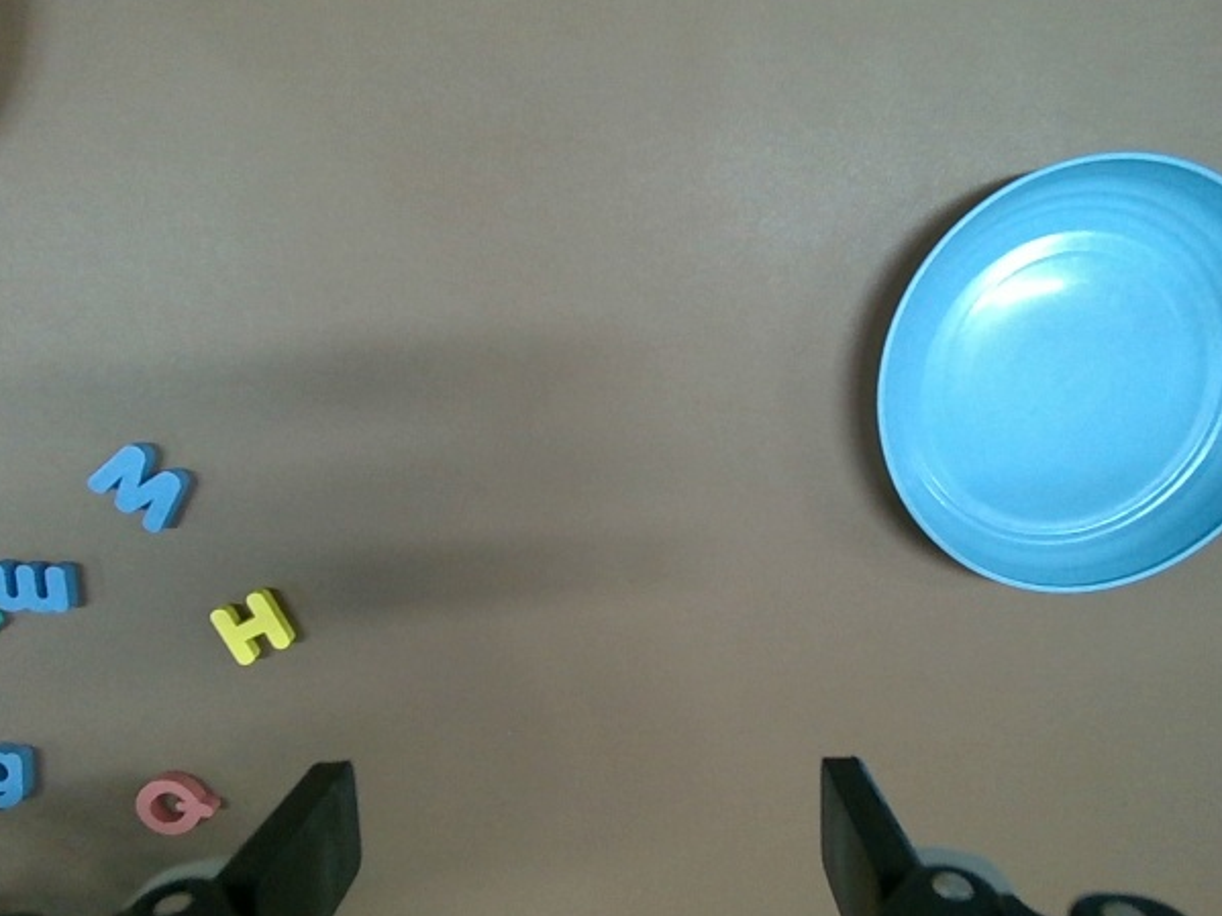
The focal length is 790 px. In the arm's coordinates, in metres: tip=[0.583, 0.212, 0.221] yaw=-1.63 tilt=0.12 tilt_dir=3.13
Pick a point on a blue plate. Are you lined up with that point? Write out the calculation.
Blue plate: at (1084, 376)
Spot straight below the gripper: (612, 498)
Gap right in the picture ≈ 0.225 m
Gap up in the picture ≈ 0.057 m
Picture right, in the arm's axes = (cos(yaw), sin(yaw)) = (cos(-1.63), sin(-1.63)) = (-0.059, -0.998)
Picture up, in the arm's axes = (-sin(yaw), cos(yaw)) = (0.998, -0.059)
Move = gap right · picture right + gap up · picture up = 0.225 · (-0.059, -0.998) + 0.057 · (0.998, -0.059) = (0.044, -0.228) m
Goal = tip + move = (0.583, 0.212) + (0.044, -0.228) = (0.627, -0.016) m
Length of the move = √(0.044² + (-0.228)²) = 0.232 m
Lined up (within 0.02 m)? 0.232 ≥ 0.02, so no
